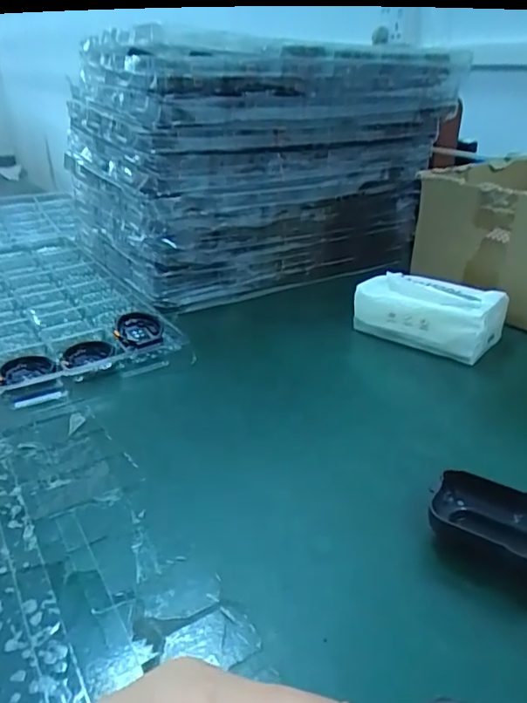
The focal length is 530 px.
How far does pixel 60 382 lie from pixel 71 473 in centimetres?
12.2

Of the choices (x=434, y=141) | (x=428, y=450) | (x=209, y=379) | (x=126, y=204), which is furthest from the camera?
(x=434, y=141)

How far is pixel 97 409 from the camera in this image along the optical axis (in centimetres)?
46.4

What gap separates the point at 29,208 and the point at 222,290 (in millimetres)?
600

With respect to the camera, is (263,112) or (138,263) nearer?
(263,112)

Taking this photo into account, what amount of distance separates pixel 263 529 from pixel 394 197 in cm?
59.4

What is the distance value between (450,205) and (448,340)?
8.07 inches

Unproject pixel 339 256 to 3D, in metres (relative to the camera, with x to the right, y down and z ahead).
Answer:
(0.109, -0.135, 0.754)

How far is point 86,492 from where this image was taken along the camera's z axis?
14.40 inches

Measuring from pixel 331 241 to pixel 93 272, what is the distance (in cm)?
33.5

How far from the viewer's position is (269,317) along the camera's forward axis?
2.098 feet

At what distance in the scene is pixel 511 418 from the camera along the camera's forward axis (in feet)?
1.48

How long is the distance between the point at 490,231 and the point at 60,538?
538mm

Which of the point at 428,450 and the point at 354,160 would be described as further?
the point at 354,160

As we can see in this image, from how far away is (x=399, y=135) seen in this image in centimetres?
72.4

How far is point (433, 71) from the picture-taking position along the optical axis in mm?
721

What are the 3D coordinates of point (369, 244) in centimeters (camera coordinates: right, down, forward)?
(15.5, -15.6, 77.3)

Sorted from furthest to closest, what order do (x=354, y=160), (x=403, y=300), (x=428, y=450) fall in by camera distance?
(x=354, y=160), (x=403, y=300), (x=428, y=450)

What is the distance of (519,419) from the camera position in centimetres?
44.9

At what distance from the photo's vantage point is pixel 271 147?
2.061 ft

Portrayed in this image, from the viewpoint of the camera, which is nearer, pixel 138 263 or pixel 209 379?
pixel 209 379

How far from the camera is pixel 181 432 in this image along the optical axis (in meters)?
0.43

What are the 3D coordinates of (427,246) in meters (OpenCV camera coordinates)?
(0.216, -0.138, 0.694)
